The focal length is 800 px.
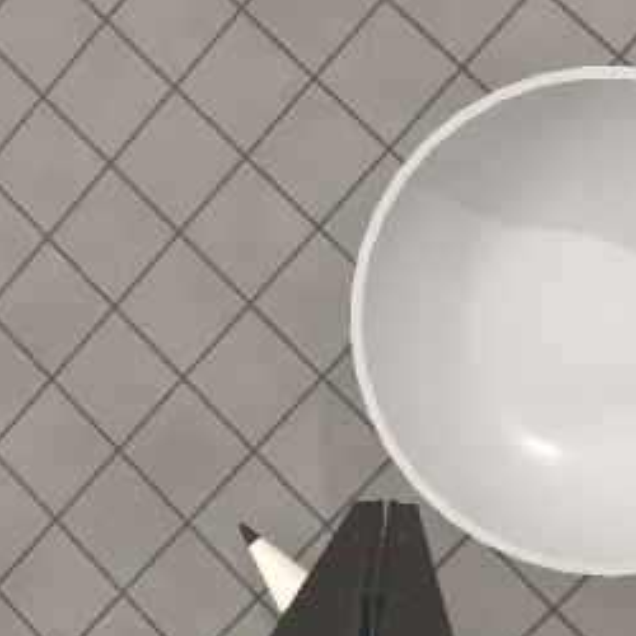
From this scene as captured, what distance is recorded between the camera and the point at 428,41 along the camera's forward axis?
0.779 ft

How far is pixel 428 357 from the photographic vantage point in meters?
0.23

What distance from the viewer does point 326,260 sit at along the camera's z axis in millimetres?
252

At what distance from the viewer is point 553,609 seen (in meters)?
0.23

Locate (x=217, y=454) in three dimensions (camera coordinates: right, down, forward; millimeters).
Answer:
(-30, 43, 267)

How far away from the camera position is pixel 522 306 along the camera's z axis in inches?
8.99

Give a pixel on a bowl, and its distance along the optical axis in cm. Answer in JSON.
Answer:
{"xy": [609, 321], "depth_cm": 22.0}

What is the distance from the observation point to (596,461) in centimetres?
22.0

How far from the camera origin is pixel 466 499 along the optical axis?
0.21 meters

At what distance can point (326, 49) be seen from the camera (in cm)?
24.8
